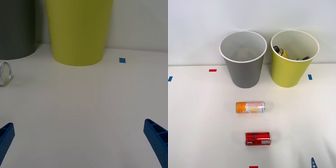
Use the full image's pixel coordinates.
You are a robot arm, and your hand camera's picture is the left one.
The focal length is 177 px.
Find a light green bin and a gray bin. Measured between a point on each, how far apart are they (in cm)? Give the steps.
Light green bin: pixel (79, 20), depth ≈ 43.2 cm
Gray bin: pixel (6, 16), depth ≈ 45.7 cm
Offset across the image ≈ 19.1 cm
Depth offset = 45.7 − 43.2 = 2.5 cm
Straight-line distance = √(offset across the image² + depth offset²) = √(19.1² + 2.5²) = 19.3 cm
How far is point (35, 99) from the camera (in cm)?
35.7
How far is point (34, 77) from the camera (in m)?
0.438
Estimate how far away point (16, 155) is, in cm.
24.3
